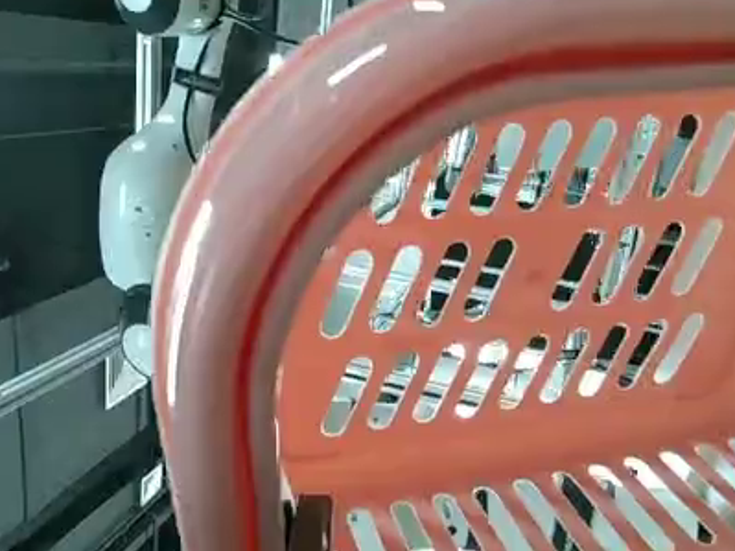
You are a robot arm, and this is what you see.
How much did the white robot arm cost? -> Can't tell from the photo.
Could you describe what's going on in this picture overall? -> A reddish-orange plastic piece with a thick, glossy rim and rows of slots fills most of the view, seen from very close up. Behind it on the left there is a white robot arm with a dark cable, along with metal rails and dark grey panels. Bright and dark parts of the background show through the slots.
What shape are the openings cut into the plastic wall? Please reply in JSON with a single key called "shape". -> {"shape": "elongated slots with rounded ends"}
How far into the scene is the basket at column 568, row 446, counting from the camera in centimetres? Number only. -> 28.3
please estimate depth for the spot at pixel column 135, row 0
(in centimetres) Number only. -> 81.8
